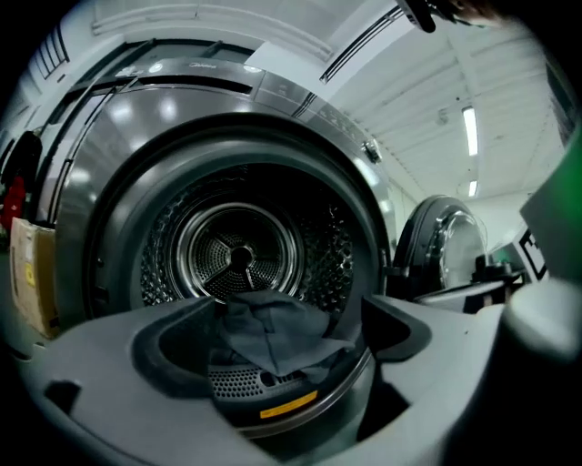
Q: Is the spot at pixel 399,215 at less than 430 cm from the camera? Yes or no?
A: Yes.
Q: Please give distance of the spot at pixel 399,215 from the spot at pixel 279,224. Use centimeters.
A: approx 327.8 cm
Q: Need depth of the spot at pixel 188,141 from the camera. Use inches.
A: Looks like 4.2 in.
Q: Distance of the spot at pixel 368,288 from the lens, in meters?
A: Around 0.253 m.
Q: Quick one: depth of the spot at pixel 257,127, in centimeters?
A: Its depth is about 14.6 cm.
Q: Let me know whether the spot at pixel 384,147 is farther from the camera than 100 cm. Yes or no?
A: Yes.
